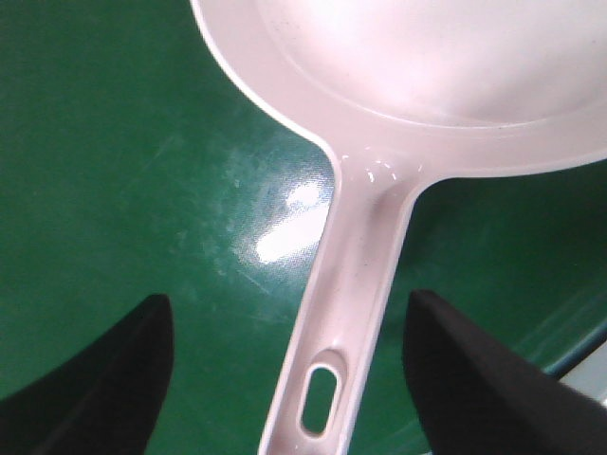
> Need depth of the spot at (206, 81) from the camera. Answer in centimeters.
The depth is 26.1 cm.
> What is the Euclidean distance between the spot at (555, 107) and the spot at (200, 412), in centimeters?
Around 26.5 cm.
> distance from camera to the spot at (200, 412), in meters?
Around 0.302 m.
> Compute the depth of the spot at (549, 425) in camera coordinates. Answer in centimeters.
It's roughly 6.6 cm from the lens.
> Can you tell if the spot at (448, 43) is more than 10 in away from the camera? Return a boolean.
False
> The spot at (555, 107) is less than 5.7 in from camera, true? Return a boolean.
False
